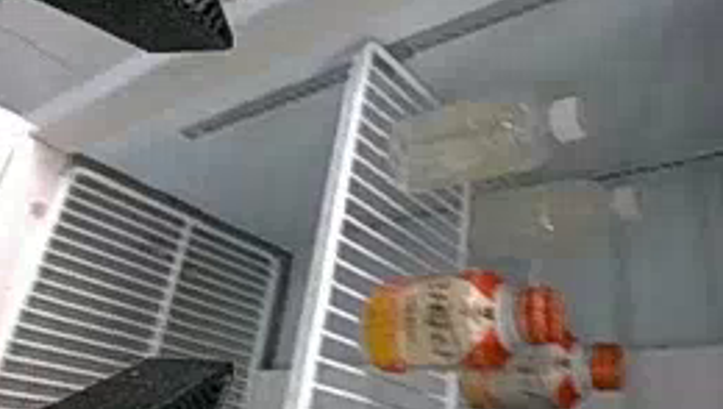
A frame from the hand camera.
Input: Relative to the camera, is pixel x=287, y=249 farther off than pixel x=540, y=151? (Y/N)
Output: Y
Input: How far is pixel x=504, y=374 from me, looking through this camera (cm)? Just the number.
Output: 47.2
Input: Depth of pixel x=145, y=112 from the viewer (cm)? Just the number.
Output: 66.7
Input: Say the depth of pixel x=465, y=82. In cm, please. Just the number.
Output: 53.5
Input: How far from the camera would you say pixel x=504, y=326 is (cm)? Just the number.
Output: 36.8
Input: Find the depth of pixel x=115, y=215. In cm, please. Just the number.
Output: 80.2
Input: I'm wondering how far pixel x=145, y=112 is from pixel x=504, y=374. In cm, please. Just the number.
Output: 45.3
Input: distance pixel x=115, y=215 and pixel x=504, y=326
In cm, please. Just the number.
Output: 58.8
